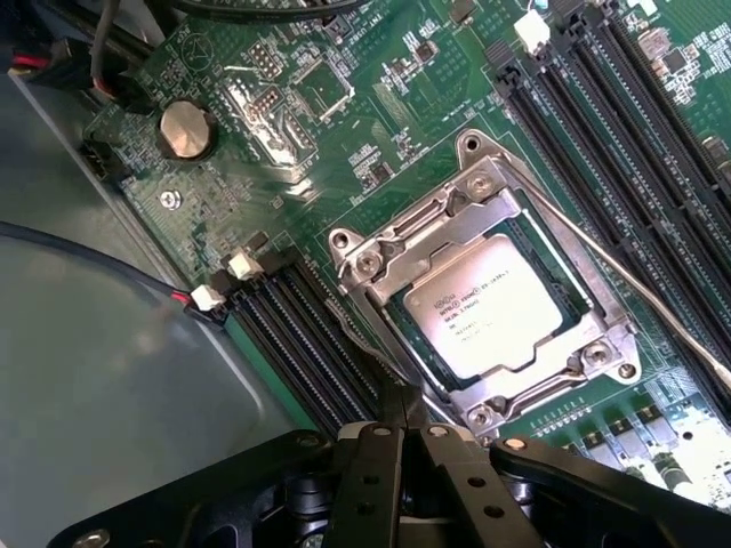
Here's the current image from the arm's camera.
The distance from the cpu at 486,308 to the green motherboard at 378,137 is 6.9 centimeters.
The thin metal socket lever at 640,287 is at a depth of 13.9 centimeters.
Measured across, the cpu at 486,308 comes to 4.3 centimeters.
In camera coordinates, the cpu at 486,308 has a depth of 15.3 centimeters.
